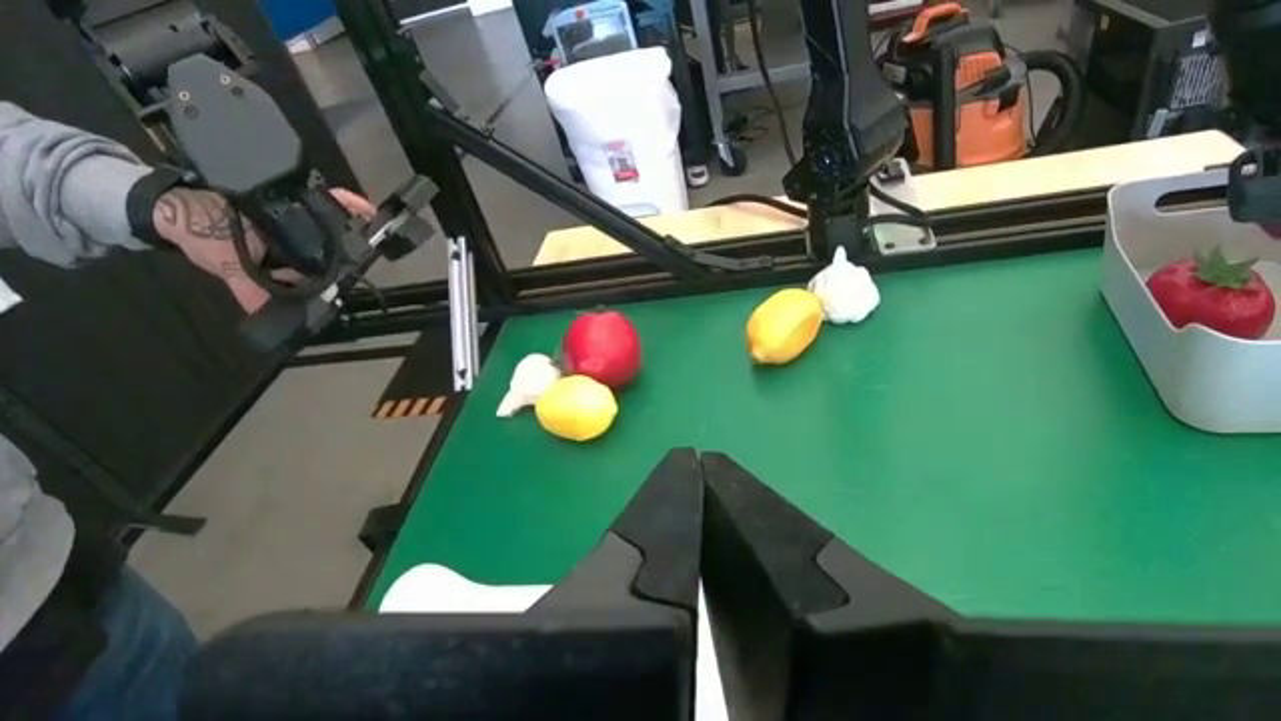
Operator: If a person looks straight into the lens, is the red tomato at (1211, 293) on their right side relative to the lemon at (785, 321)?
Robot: no
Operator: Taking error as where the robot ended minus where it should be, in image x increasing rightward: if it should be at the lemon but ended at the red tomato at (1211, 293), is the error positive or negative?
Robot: positive
